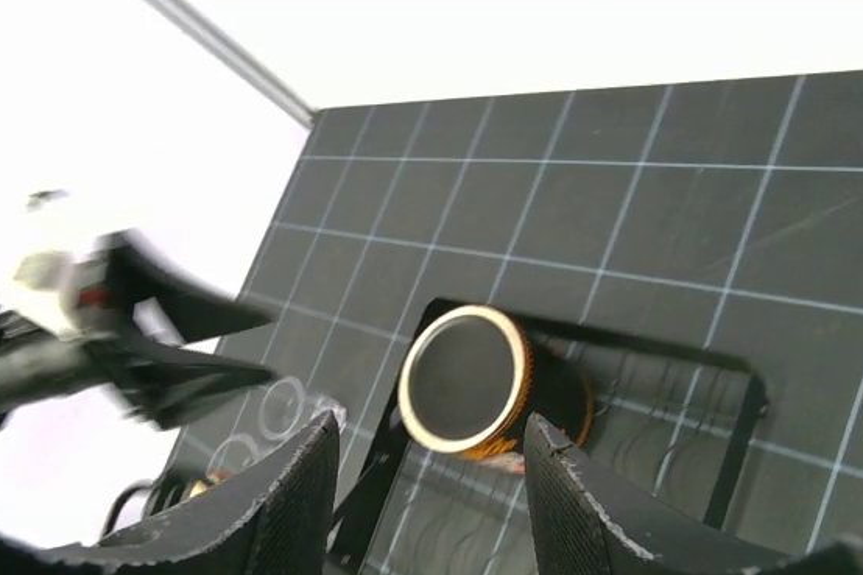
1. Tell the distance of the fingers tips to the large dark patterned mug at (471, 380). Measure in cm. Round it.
approx. 27 centimeters
